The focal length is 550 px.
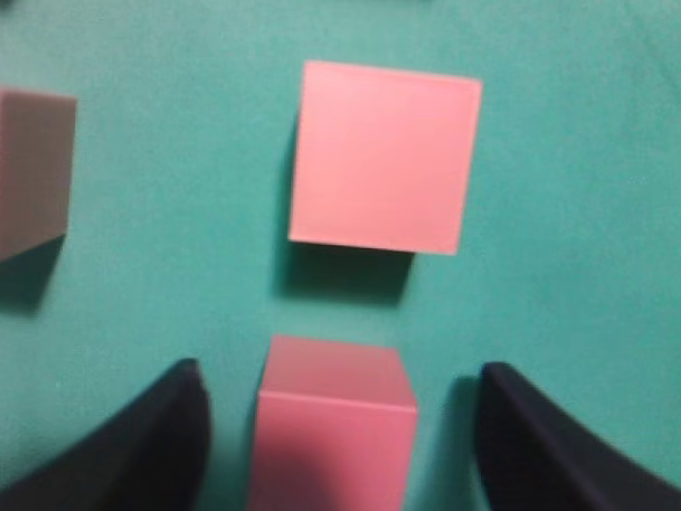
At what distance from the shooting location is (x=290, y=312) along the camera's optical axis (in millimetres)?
130

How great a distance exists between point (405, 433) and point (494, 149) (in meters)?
0.066

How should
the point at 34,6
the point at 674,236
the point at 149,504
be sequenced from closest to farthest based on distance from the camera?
1. the point at 149,504
2. the point at 34,6
3. the point at 674,236

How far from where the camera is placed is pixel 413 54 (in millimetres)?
118

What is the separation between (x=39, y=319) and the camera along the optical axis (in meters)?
0.129

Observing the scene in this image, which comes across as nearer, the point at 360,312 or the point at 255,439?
the point at 255,439

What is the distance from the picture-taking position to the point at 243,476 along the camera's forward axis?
0.461 feet

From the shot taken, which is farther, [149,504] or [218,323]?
[218,323]

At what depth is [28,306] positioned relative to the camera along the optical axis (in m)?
0.128

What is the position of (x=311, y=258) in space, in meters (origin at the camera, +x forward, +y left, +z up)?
(0.127, 0.007, -0.001)

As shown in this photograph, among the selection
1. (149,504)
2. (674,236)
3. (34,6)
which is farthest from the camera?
(674,236)

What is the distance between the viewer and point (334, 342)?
132 mm

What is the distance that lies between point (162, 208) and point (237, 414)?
2.09 inches

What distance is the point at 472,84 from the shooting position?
9.3cm

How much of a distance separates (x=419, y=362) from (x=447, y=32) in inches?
3.02

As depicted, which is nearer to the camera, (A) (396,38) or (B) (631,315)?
(A) (396,38)

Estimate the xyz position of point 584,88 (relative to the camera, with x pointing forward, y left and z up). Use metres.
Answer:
(0.124, -0.056, 0.038)

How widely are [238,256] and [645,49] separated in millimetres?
104

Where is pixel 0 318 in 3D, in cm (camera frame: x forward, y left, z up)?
(12.8, 7.8, -1.4)

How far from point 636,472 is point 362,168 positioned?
62mm

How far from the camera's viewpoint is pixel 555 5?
11.9 cm

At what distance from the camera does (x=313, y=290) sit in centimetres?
12.9

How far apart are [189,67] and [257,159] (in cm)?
2.4
